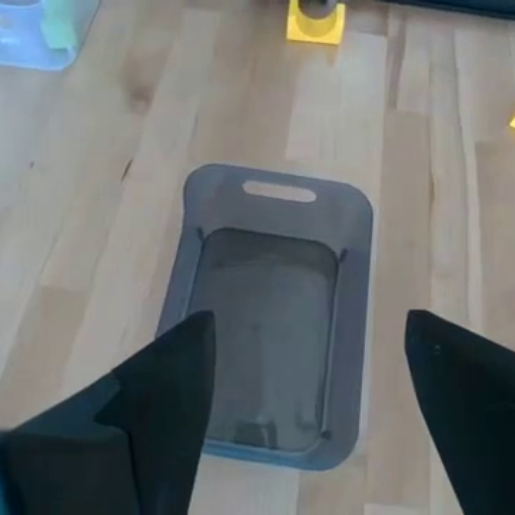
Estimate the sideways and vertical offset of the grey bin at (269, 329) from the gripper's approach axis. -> 1.2 centimetres left / 13.4 centimetres down
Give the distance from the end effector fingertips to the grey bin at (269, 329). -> 27.4 centimetres
